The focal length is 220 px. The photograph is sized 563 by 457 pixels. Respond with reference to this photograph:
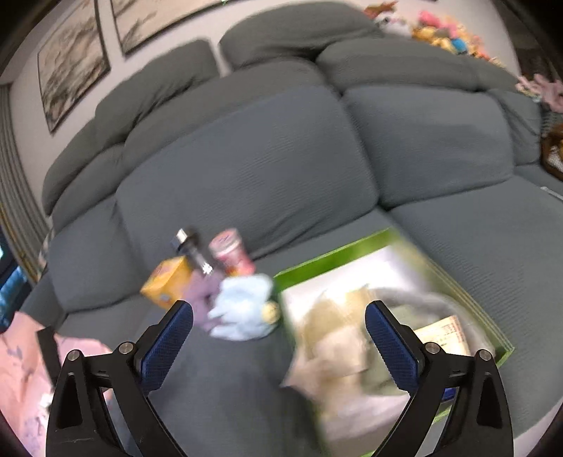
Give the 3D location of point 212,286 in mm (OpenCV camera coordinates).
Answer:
(-126, 89, 388)

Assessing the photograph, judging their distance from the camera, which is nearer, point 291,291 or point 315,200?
point 291,291

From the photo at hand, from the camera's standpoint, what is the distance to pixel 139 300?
551 millimetres

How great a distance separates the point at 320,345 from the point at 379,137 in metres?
0.483

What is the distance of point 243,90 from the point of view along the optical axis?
19.61 inches

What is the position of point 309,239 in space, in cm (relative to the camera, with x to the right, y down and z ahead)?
(7.1, 0.2, 50.9)

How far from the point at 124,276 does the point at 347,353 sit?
2.123 feet

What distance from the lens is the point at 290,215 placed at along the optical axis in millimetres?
473

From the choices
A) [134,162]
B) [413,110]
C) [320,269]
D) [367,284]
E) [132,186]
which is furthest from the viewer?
[134,162]

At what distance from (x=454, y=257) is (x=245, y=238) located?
1.432ft

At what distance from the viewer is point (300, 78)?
0.490 metres

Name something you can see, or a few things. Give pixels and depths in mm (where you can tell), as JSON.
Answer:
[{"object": "blue plush", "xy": [243, 306], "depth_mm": 301}, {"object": "green box", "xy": [468, 306]}, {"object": "tissue pack", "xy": [443, 334], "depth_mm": 144}]

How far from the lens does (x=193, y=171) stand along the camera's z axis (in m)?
0.461

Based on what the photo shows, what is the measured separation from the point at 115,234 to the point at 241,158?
45.1 centimetres

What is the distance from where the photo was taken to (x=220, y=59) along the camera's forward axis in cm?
59.4

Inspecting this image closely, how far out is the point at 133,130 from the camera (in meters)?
0.551

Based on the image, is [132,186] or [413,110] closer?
[413,110]

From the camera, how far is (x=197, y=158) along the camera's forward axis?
0.457m
